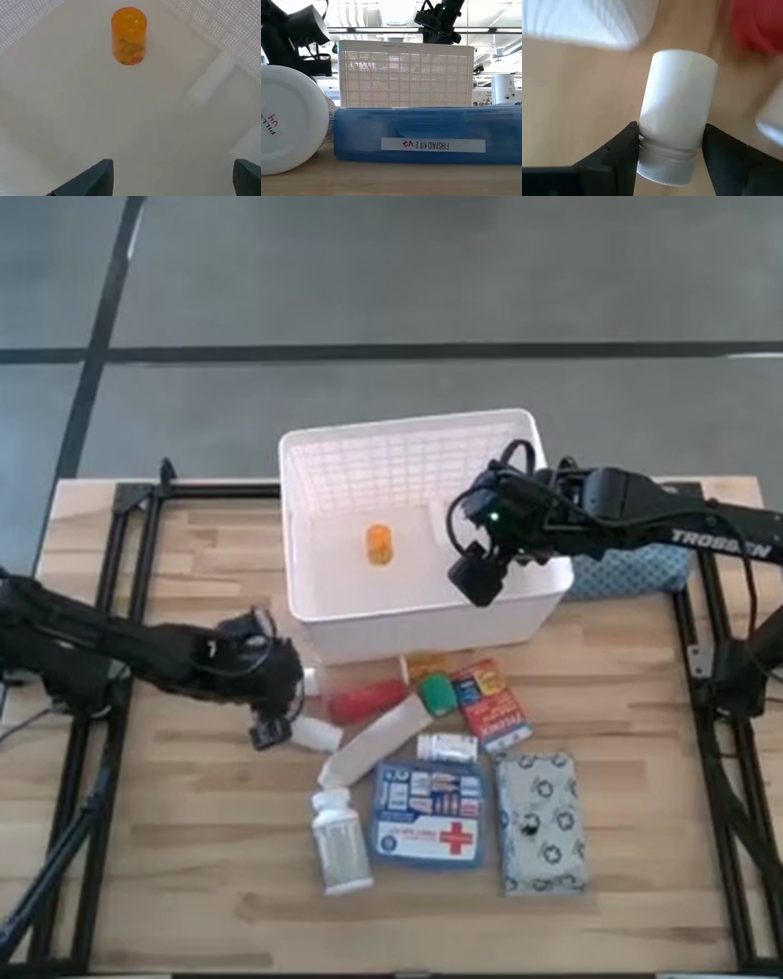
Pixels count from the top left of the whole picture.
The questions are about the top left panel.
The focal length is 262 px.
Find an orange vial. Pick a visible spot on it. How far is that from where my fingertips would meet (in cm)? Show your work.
Where the fingertips would meet: pixel (181, 173), depth ~ 10.9 cm
Orange vial: pixel (127, 34), depth ~ 27.1 cm
Ahead = object depth - fingertip depth = 27.1 - 10.9 = 16.2 cm
Right of the fingertips ~ -4.0 cm
Down from the fingertips ~ -11.7 cm
Straight-line distance = sqrt(ahead**2 + right**2 + down**2) = sqrt(16.2**2 + (-4.0)**2 + (-11.7)**2) = 20.4 cm
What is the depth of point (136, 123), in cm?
31.2
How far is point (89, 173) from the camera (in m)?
0.089
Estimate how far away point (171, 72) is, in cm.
32.8
